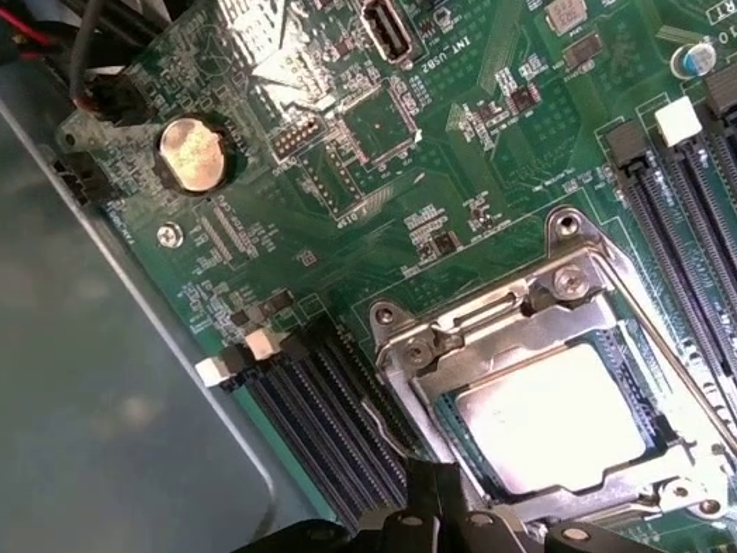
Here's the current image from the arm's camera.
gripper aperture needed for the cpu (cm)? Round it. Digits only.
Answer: 4
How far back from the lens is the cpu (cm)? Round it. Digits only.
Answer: 15
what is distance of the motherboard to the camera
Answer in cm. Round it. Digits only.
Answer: 15
